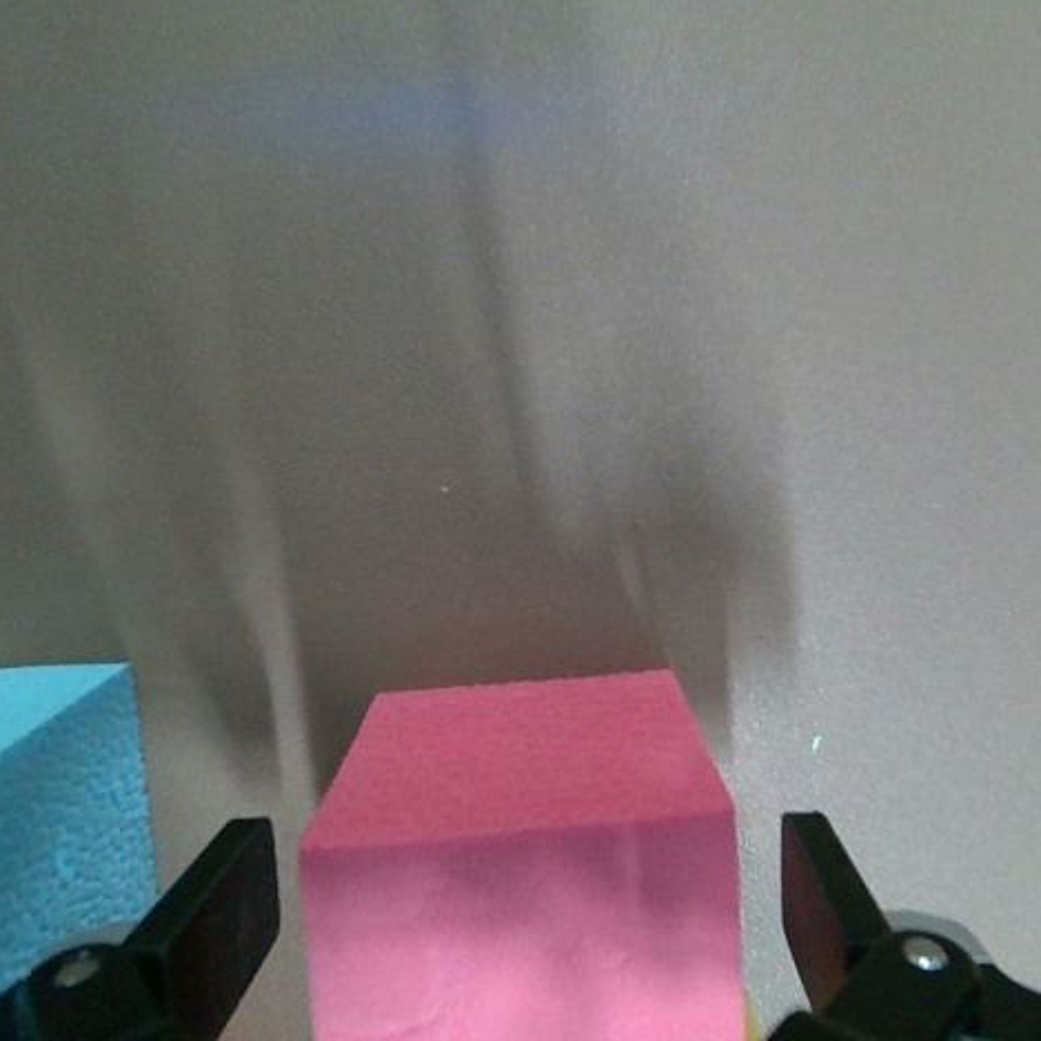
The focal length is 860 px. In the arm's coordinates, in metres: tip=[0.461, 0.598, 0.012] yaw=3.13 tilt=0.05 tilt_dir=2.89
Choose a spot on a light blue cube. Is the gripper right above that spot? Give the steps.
Light blue cube: pixel (3, 831)
Spot straight below the gripper: (530, 824)
Gap right in the picture ≈ -0.077 m
Gap up in the picture ≈ 0.018 m
Picture right, in the arm's axes = (cos(yaw), sin(yaw)) = (cos(3.13), sin(3.13)) = (-1.000, 0.012)
Picture up, in the arm's axes = (-sin(yaw), cos(yaw)) = (-0.012, -1.000)
Move = gap right × picture right + gap up × picture up = -0.077 × (-1.000, 0.012) + 0.018 × (-0.012, -1.000) = (0.077, -0.019) m
New position = tip + move = (0.461, 0.598) + (0.077, -0.019) = (0.538, 0.579) m
Length of the move = √(0.077² + (-0.019)²) = 0.079 m
Lined up (within 0.02 m)? 0.079 ≥ 0.02, so no
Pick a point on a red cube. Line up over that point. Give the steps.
Red cube: pixel (520, 853)
Spot straight below the gripper: (530, 824)
Gap right in the picture ≈ 0.000 m
Gap up in the picture ≈ 0.021 m (as if seen from straight overhead; perspective puts the point's pixel below the landing spot)
Picture right, in the arm's axes = (cos(yaw), sin(yaw)) = (cos(3.13), sin(3.13)) = (-1.000, 0.012)
Picture up, in the arm's axes = (-sin(yaw), cos(yaw)) = (-0.012, -1.000)
Move = gap right × picture right + gap up × picture up = 0.000 × (-1.000, 0.012) + 0.021 × (-0.012, -1.000) = (0.000, -0.021) m
New position = tip + move = (0.461, 0.598) + (0.000, -0.021) = (0.461, 0.577) m
Length of the move = √(0.000² + (-0.021)²) = 0.021 m
Lined up to begin with (within 0.02 m)? 0.021 ≥ 0.02, so no
